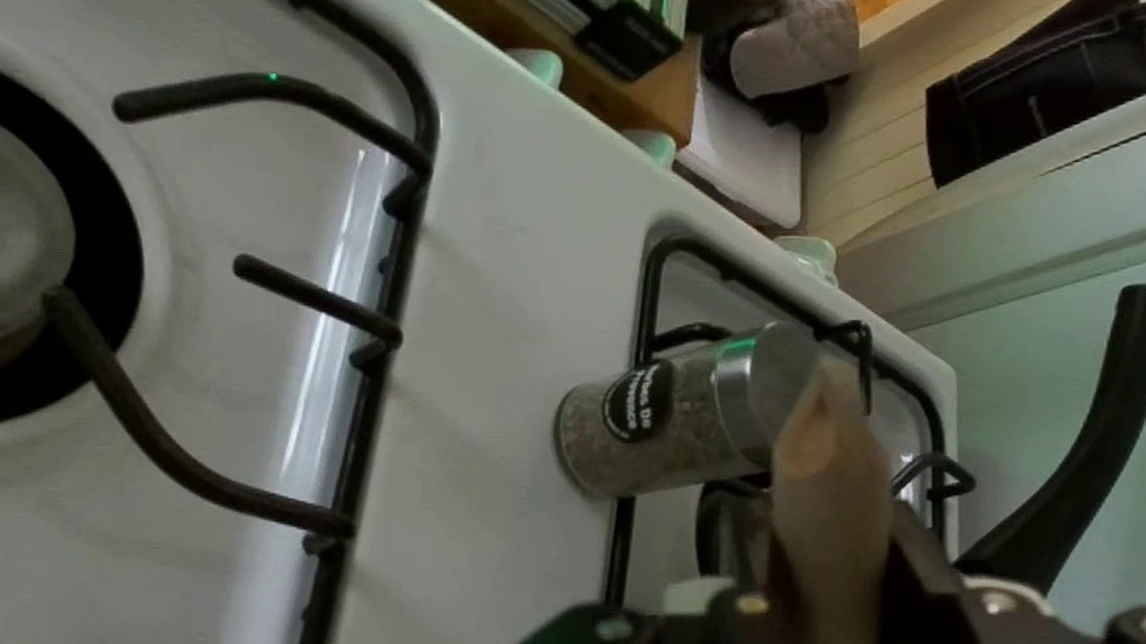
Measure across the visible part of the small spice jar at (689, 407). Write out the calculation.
Physical size: about 4.1 cm
Opposite edges: (673, 355), (712, 479)
Apparent size = sqrt((712 - 673)^2 + (479 - 355)^2) = 130 px
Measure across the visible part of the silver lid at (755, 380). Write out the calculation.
Physical size: about 3.9 cm
Opposite edges: (728, 438), (783, 322)
Apparent size = sqrt((783 - 728)^2 + (438 - 322)^2) = 128 px
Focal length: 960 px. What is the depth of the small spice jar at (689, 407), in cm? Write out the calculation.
Depth = focal length * physical size / apparent size = 960 * 4.1 / 130 = 30.3 cm
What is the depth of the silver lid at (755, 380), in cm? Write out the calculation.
Depth = focal length * physical size / apparent size = 960 * 3.9 / 128 = 29.2 cm
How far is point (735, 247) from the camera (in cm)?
43.0
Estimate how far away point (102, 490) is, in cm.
25.5
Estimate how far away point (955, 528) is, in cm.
51.9
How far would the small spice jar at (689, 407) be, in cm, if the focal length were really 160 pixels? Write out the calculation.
Depth = focal length * physical size / apparent size = 160 * 4.1 / 130 = 5.0 cm
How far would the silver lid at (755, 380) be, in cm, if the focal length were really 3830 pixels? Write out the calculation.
Depth = focal length * physical size / apparent size = 3830 * 3.9 / 128 = 116.7 cm
